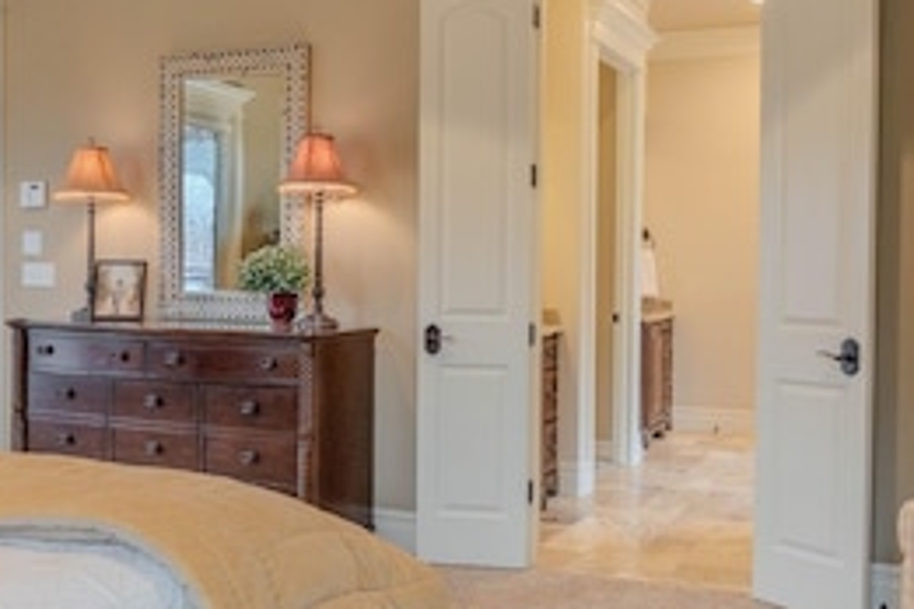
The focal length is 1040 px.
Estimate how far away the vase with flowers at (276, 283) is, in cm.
398.8
